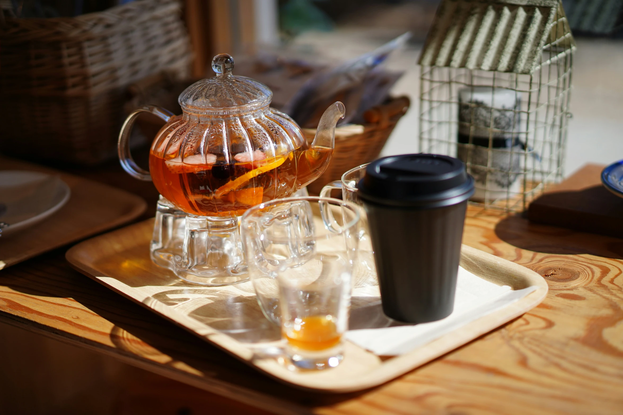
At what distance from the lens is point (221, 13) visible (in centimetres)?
134

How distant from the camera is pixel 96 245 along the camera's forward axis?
69cm

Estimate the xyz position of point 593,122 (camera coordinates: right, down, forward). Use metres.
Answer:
(0.51, -0.15, 1.05)

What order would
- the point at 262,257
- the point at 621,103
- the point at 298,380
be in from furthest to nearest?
1. the point at 621,103
2. the point at 262,257
3. the point at 298,380

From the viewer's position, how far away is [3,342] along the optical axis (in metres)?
1.13

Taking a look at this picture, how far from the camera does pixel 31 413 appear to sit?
1.09 m

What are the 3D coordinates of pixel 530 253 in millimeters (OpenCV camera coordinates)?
(241, 51, 644)

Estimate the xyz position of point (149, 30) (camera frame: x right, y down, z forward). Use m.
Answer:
(-0.28, -0.30, 0.99)

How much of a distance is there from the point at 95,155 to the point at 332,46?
541 millimetres

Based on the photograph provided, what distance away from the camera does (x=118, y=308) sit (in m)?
0.57

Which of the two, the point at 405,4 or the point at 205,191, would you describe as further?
the point at 405,4

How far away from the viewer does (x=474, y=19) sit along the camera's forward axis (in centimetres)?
72

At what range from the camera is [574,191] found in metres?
0.76

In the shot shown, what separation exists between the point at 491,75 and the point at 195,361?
0.89 m

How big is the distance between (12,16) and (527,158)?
0.79 meters

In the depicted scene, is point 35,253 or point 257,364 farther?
point 35,253

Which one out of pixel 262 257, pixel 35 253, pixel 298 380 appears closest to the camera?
pixel 298 380

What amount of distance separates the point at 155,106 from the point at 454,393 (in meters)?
0.45

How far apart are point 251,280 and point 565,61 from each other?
54cm

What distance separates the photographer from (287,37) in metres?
1.32

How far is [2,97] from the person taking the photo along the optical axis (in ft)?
3.05

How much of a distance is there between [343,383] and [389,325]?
10 centimetres

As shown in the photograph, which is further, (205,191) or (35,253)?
(35,253)
